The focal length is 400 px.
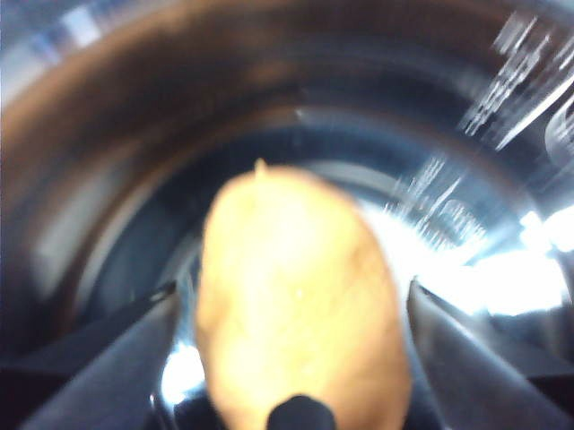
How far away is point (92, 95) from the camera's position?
0.116 m

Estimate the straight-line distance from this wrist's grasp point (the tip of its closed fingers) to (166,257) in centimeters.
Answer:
6.3

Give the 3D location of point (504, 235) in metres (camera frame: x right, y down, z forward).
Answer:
(0.087, 0.009, 0.167)

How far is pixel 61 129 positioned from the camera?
0.115 metres

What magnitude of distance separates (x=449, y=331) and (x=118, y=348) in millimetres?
82

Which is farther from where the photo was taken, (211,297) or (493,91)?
(493,91)

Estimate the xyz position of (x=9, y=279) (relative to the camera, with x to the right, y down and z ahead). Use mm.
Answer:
(-79, 18, 113)

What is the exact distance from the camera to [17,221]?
113mm

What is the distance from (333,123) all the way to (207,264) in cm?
8.8

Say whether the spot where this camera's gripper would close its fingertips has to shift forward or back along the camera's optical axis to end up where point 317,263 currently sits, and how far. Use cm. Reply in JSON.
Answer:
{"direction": "back", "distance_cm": 2.7}

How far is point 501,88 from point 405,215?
67mm

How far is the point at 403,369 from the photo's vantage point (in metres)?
0.108

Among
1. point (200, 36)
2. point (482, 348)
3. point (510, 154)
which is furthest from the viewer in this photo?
point (510, 154)

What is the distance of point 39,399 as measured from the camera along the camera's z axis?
0.070 meters

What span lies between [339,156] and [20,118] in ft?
0.395

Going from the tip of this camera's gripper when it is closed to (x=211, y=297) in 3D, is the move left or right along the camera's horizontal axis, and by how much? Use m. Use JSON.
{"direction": "left", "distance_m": 0.022}

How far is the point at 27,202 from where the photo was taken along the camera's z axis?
0.378ft

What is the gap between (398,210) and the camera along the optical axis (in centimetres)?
18.8

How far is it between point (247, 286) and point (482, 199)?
0.376 feet

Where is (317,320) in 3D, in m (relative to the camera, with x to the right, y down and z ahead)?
(0.006, 0.027, 0.101)

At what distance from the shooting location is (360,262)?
11.1 cm

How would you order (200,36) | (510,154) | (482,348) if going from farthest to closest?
(510,154) → (200,36) → (482,348)

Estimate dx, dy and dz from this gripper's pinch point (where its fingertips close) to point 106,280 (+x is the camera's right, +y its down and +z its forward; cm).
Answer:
(-6.9, -0.1, 1.6)

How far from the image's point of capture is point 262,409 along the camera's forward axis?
0.096 m

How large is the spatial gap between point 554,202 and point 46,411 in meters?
0.165

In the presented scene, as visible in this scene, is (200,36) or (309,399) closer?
(309,399)
